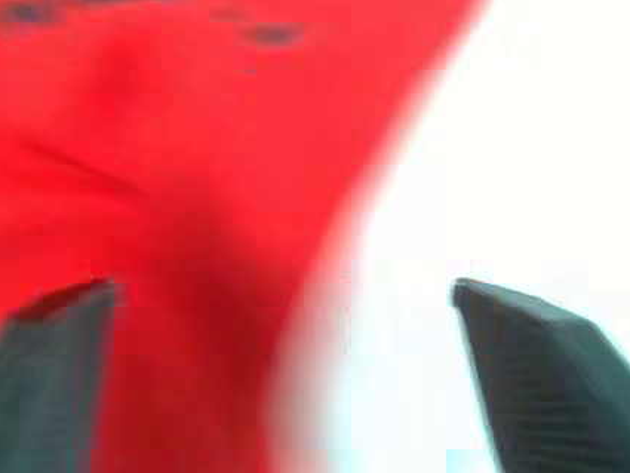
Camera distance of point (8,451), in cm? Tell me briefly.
Somewhere near 6 centimeters.
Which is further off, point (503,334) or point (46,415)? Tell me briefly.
Probably point (503,334).
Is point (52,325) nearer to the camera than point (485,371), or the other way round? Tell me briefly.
It's point (52,325).
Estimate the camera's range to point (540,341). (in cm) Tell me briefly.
Roughly 8 centimeters from the viewpoint.
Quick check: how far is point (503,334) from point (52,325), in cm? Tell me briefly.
About 6 centimeters.
